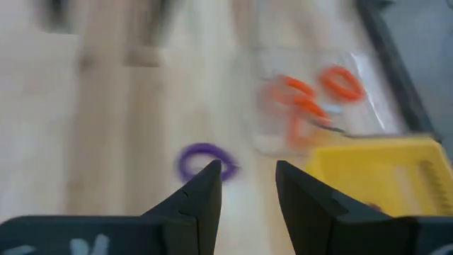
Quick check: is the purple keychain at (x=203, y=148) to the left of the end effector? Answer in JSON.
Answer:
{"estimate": true}
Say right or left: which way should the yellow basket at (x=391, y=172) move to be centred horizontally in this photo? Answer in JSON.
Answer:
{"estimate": "left"}
